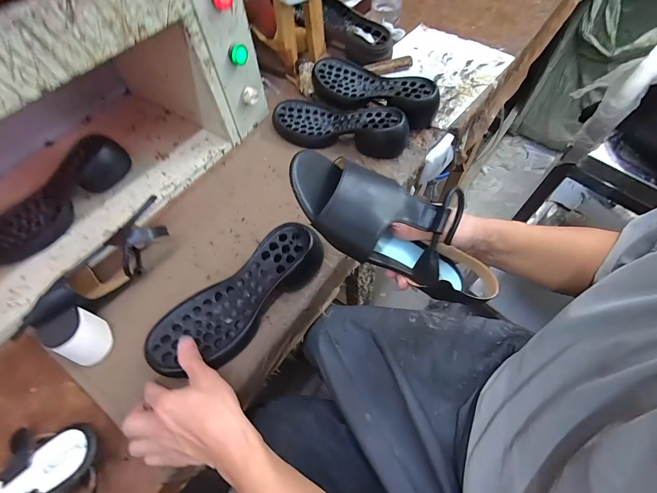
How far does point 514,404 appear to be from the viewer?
0.329 meters

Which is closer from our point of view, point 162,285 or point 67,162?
point 162,285

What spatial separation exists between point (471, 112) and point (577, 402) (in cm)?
51.2

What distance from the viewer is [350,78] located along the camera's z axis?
0.611 meters

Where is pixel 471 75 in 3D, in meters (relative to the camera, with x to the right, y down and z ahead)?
(0.295, -0.352, 0.647)

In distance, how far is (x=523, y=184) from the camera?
4.458ft

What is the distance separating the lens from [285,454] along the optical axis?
42.0 centimetres

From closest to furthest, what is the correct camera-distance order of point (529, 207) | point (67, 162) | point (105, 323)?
point (105, 323) < point (67, 162) < point (529, 207)

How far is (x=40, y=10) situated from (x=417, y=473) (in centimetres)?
63.7

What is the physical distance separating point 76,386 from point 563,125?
1.842 m

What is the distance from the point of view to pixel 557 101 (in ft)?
4.430

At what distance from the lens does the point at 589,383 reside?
0.260 metres

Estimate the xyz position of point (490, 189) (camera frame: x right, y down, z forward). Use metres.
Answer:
(0.698, -0.247, 1.353)

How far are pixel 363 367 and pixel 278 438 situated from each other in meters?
0.152

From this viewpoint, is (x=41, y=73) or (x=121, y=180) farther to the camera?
(x=121, y=180)

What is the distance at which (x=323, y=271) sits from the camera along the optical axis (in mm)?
445

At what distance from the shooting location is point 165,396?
0.320m

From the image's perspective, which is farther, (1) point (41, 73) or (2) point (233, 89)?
(2) point (233, 89)

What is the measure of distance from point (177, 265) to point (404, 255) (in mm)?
329

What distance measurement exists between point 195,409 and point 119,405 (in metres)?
0.142

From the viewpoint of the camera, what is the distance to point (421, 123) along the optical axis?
22.25 inches

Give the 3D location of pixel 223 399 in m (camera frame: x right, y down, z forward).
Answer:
(-0.105, 0.153, 0.314)

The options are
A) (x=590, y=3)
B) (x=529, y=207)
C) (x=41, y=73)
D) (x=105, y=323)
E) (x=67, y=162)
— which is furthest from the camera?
(x=590, y=3)
